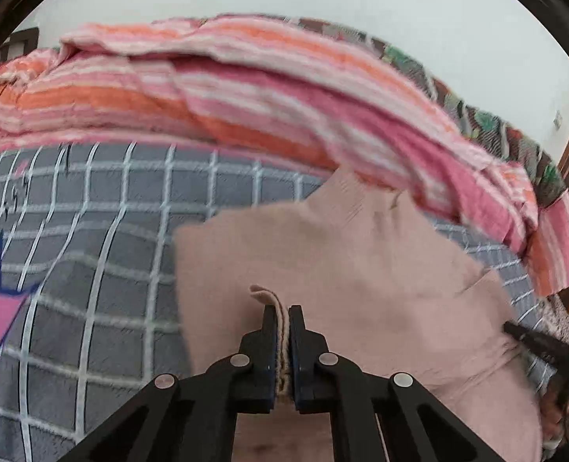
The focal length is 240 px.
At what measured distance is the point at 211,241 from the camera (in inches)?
6.47

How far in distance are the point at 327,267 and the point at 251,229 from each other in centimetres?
7.0

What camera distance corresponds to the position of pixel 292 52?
0.24 m

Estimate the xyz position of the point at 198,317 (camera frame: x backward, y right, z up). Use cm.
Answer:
(-12.6, -5.0, -4.9)

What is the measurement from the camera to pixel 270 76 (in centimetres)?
24.9

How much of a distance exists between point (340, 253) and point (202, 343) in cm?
14.3

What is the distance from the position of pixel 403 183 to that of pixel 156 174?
0.32 metres

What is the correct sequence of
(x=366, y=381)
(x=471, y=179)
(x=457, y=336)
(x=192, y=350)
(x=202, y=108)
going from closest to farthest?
(x=366, y=381), (x=192, y=350), (x=457, y=336), (x=202, y=108), (x=471, y=179)

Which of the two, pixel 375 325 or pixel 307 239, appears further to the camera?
pixel 307 239

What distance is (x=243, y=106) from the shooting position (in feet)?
0.85

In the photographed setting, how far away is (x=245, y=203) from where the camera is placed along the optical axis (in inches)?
8.51

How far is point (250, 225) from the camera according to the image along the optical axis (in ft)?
0.65

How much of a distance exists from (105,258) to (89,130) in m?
0.25

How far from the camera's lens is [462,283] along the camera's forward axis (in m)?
0.25

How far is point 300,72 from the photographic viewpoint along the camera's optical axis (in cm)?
24.3

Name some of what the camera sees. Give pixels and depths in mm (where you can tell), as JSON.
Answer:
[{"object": "dusty-pink knit garment", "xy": [347, 261], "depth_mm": 211}, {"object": "grey checked bedspread", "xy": [99, 229], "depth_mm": 151}, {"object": "patterned quilt", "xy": [512, 135]}, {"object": "rolled pink-and-orange striped blanket", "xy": [268, 96], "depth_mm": 257}]

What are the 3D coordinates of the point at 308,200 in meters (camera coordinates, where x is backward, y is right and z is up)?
(-0.233, 0.023, 0.029)

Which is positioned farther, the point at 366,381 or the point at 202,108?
the point at 202,108
